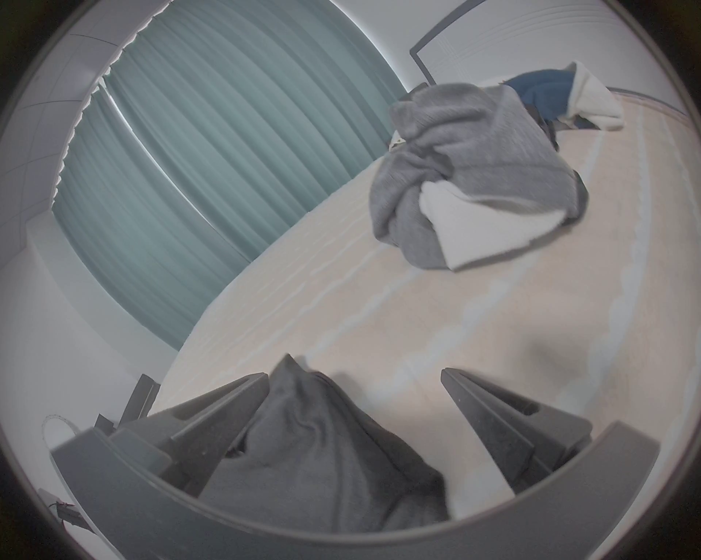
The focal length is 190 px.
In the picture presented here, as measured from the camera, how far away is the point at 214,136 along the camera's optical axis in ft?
2.917

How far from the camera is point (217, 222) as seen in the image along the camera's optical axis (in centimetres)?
118.3

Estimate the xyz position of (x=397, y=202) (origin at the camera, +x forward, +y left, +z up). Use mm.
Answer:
(199, -53, 87)

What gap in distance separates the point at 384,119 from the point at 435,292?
4.820 ft

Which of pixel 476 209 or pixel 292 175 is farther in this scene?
pixel 292 175

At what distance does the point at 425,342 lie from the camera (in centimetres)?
11.7

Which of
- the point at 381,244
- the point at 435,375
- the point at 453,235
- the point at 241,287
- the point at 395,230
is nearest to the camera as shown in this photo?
the point at 435,375

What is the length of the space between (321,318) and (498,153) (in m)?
0.215

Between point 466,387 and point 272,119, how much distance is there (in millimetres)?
1484

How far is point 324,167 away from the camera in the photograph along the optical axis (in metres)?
1.154

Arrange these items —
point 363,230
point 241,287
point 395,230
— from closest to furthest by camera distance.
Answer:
point 395,230, point 363,230, point 241,287

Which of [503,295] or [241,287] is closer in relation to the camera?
[503,295]

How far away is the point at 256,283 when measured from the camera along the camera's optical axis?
556mm

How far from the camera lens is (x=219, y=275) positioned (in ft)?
4.552

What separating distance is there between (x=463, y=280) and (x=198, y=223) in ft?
5.404

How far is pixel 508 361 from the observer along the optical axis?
0.077m

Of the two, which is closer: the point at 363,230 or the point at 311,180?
the point at 363,230

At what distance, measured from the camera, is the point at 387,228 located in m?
0.229

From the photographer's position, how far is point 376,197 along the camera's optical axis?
0.224 meters

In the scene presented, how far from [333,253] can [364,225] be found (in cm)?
7.4

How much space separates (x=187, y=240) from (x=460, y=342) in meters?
1.761

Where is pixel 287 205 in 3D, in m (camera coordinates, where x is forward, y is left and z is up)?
(1.235, 0.434, 0.526)

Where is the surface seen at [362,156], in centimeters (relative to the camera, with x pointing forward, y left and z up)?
(116.1, -8.6, 85.6)
